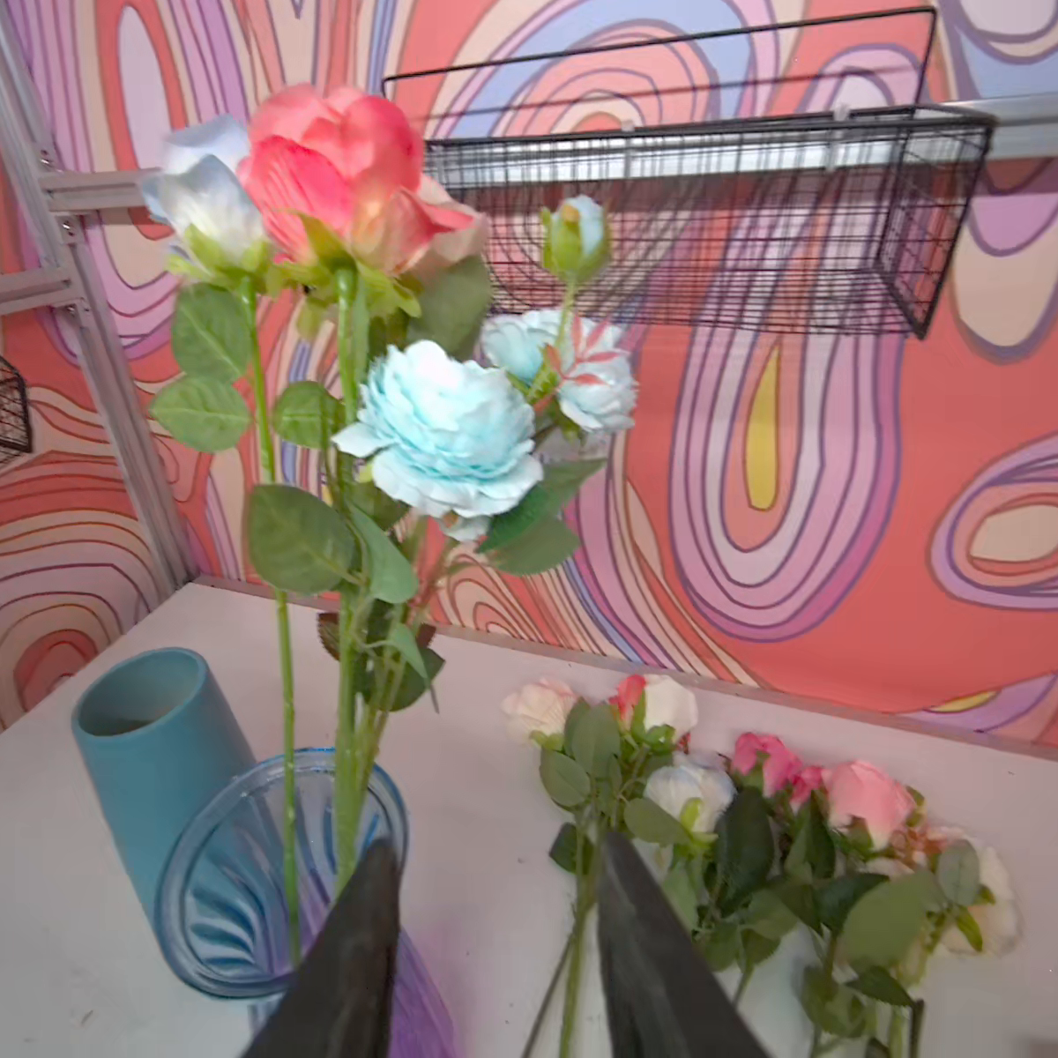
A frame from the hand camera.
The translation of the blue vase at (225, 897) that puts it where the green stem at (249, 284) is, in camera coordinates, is 3 mm to the right, 256 mm up and 17 mm forward.
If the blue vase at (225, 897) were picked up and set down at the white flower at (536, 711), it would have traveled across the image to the right.
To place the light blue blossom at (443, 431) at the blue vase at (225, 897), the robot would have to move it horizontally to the left in the image.
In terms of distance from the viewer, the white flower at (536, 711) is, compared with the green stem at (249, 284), farther.
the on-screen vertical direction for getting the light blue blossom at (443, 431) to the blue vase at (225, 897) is down
